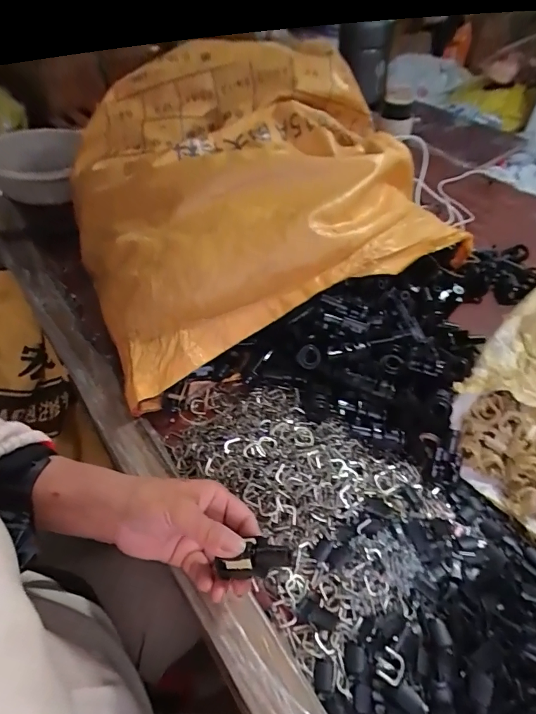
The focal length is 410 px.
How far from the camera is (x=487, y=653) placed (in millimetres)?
293

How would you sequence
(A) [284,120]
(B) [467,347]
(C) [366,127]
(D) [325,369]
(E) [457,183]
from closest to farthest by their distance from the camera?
1. (D) [325,369]
2. (B) [467,347]
3. (A) [284,120]
4. (C) [366,127]
5. (E) [457,183]

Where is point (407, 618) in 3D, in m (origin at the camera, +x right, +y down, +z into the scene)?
(0.112, 0.210, 0.328)

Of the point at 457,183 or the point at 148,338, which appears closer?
the point at 148,338

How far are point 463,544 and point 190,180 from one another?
497 mm

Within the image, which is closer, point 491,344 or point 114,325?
point 491,344

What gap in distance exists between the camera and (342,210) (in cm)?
47.9

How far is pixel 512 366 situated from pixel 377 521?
0.645ft

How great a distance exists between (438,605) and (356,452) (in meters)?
0.138

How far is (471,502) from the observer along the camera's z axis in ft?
1.293

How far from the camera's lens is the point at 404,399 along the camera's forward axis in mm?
419

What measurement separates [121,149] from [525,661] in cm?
73.6

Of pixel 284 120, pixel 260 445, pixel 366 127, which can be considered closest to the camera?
pixel 260 445

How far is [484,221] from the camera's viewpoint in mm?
779

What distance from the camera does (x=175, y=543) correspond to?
309mm

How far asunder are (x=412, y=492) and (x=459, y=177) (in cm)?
76.8

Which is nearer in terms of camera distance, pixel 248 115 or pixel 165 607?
pixel 165 607

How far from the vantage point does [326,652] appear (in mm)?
309

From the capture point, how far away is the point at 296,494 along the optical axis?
37.3 cm

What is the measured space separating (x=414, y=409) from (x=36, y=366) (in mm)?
915

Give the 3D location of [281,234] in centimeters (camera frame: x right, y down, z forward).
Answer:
(1.6, -14.2, 47.3)

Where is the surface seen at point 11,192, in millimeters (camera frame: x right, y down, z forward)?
(-484, -312, 774)

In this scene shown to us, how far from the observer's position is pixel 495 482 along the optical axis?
1.348 ft
